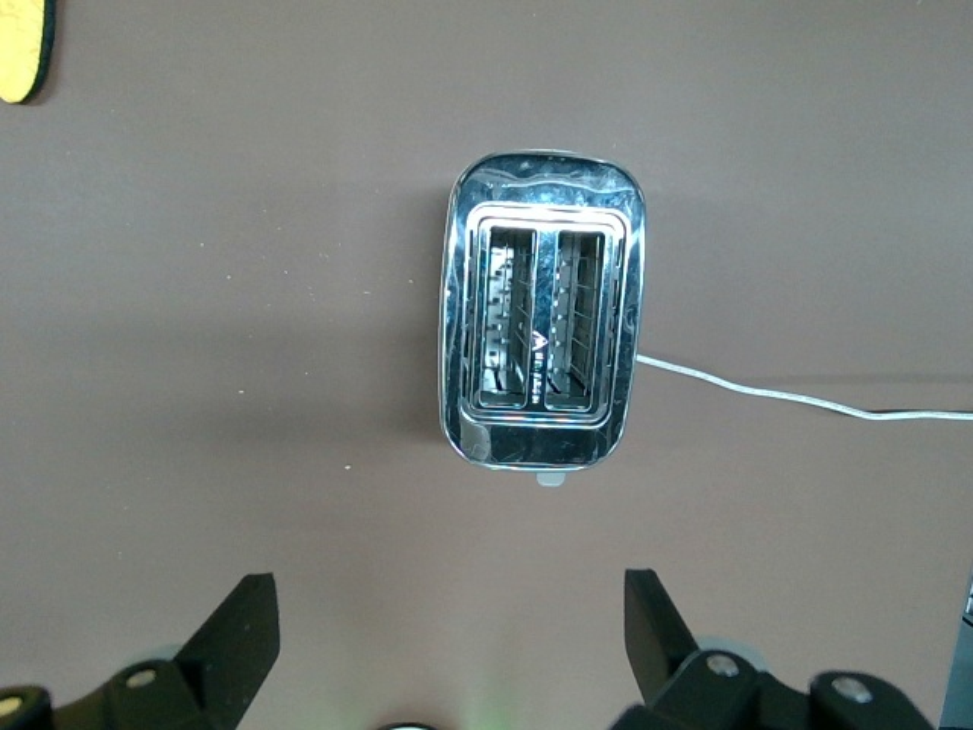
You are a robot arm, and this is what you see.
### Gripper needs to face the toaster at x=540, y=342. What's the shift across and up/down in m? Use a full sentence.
In the wrist camera view, aligning the jaws with the toaster at x=540, y=342 takes a move of 0.053 m right and 0.044 m up.

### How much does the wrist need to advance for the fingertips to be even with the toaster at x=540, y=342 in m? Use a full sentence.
The axial distance from the jaws to the toaster at x=540, y=342 is 0.302 m.

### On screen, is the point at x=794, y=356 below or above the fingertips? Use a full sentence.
In the image, the point at x=794, y=356 is above the fingertips.

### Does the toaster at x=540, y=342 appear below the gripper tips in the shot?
No.

